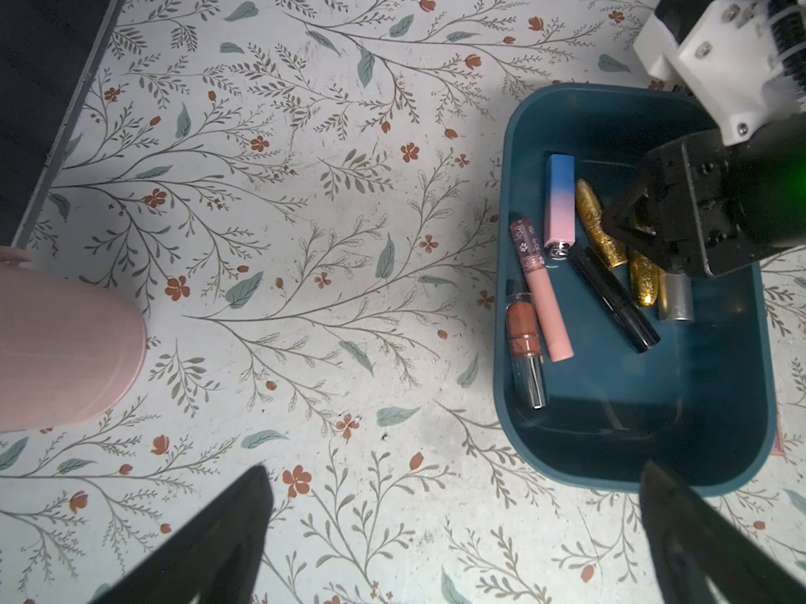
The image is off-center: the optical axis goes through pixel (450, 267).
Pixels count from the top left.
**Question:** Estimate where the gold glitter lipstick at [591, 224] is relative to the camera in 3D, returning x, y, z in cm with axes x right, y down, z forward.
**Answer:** (10.8, -3.4, 29.0)

